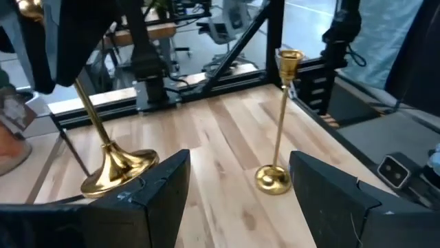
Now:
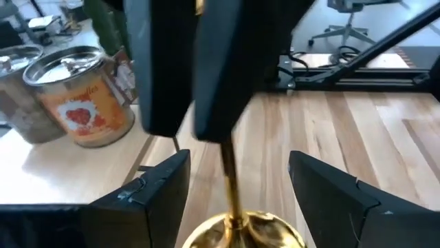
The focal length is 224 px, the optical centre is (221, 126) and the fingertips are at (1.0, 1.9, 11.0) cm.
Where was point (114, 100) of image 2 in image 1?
[5, 129]
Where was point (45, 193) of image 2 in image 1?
out of view
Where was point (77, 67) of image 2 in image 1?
out of view
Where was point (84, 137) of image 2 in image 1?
out of view
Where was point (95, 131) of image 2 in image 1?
out of view
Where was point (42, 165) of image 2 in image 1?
out of view
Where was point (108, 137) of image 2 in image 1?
[5, 165]
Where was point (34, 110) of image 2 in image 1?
out of view
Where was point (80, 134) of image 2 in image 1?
out of view
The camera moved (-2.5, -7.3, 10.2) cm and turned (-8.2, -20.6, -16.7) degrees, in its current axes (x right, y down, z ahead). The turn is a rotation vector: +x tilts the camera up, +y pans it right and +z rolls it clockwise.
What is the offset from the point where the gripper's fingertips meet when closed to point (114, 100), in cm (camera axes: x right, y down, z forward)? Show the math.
In image 1: (5, 129)
Lens distortion: small
Without the rotation = (5, 129) rotated by (8.2, 20.6, 16.7) degrees = (131, 60)
Parallax in y = 60 − 100 = -40 px
Pixels from centre = 60 − 126 = -66 px
Depth = (focal length × move down − pixels from centre × move ahead) ÷ parallax = (224 × (-7.3) − (-66) × 10.2) ÷ (-40) = (-1635.2 − (-673.2)) ÷ (-40) = -962 ÷ (-40) = 24.1 cm
Right of the camera = (x − centre x) × depth ÷ focal length = (114 − 221) × 24.1 ÷ 224 = -11.5 cm
Down from the camera = (y − centre y) × depth ÷ focal length = (100 − 126) × 24.1 ÷ 224 = -2.8 cm
From the fingertips = (right, down, depth) − fingertips = (-11.5, -2.8, 24.1) − (1.0, 1.9, 11.0) = (-12.5, -4.7, 13.1) cm
Between the fingers? no
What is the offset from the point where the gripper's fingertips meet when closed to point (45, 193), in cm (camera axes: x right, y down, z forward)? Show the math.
In image 1: out of view, so can't triangulate
Depth ≈ 22.4 cm
Right of the camera ≈ -17.9 cm
Down from the camera ≈ 6.8 cm
From the fingertips = (right, down, depth) − fingertips = (-17.9, 6.8, 22.4) − (1.0, 1.9, 11.0) = (-18.9, 4.9, 11.4) cm
Between the fingers? no
